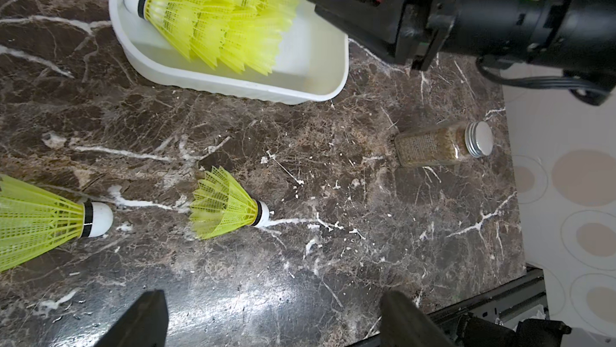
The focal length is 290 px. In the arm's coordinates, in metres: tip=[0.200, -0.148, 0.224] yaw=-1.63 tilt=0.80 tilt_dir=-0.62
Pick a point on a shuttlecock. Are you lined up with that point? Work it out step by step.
Shuttlecock: at (39, 219)
Going straight down, the gripper lands at: (164, 233)
Gap right in the image: about -0.092 m
Gap up in the image: about 0.018 m
Image right, in the arm's axes = (cos(yaw), sin(yaw)) = (cos(-1.63), sin(-1.63)) = (-0.059, -0.998)
Image up, in the arm's axes = (-sin(yaw), cos(yaw)) = (0.998, -0.059)
Move = gap right * image right + gap up * image up = -0.092 * (-0.059, -0.998) + 0.018 * (0.998, -0.059) = (0.023, 0.091) m
New position = tip + move = (0.200, -0.148) + (0.023, 0.091) = (0.223, -0.057) m
Distance to move = sqrt(0.023^2 + 0.091^2) = 0.094 m
Lined up (within 0.02 m)? 0.094 >= 0.02, so no
